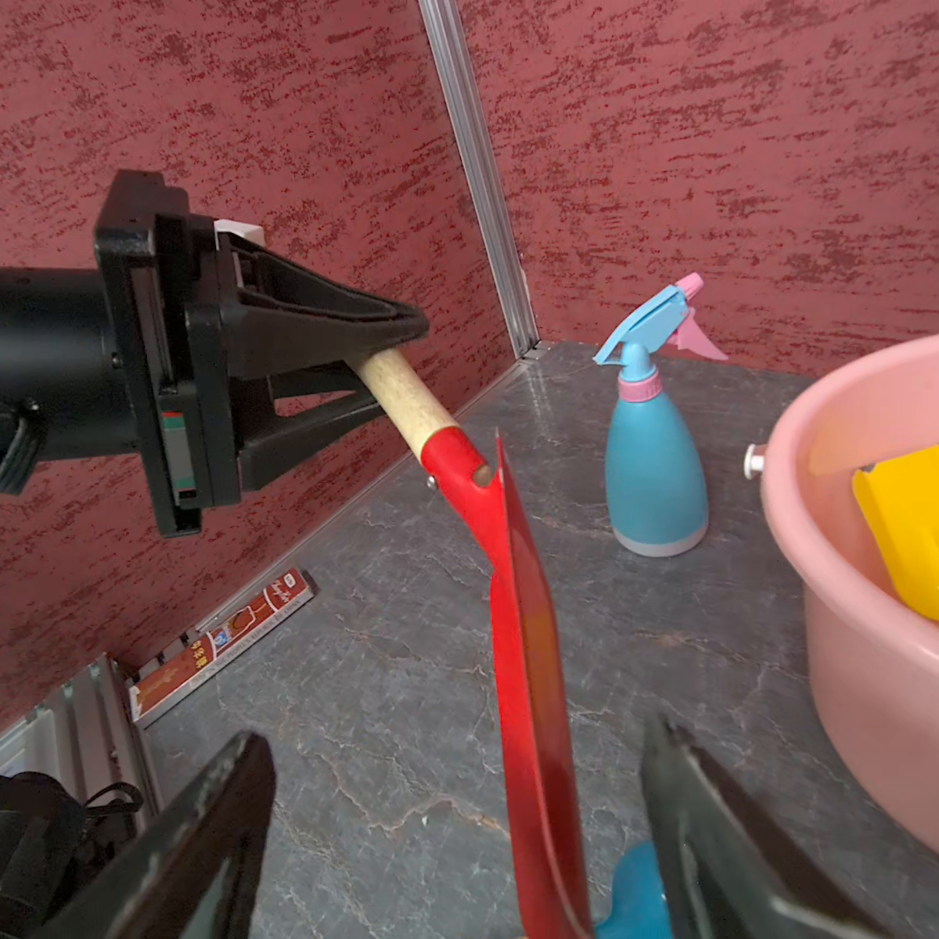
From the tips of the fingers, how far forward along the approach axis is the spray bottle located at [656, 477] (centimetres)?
Approximately 30.6 centimetres.
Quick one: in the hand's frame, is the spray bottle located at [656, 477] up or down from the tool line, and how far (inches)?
Down by 4.3 inches.
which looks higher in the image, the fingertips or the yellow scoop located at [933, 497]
The yellow scoop located at [933, 497].
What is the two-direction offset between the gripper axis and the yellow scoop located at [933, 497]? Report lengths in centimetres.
Right by 26.7 centimetres / down by 6.1 centimetres.
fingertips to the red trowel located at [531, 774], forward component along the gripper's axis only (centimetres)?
Approximately 1.1 centimetres.
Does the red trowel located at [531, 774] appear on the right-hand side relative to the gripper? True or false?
True.
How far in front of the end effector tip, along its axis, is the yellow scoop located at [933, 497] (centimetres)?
Approximately 19.3 centimetres.
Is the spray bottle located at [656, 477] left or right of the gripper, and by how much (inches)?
Right by 6.3 inches.
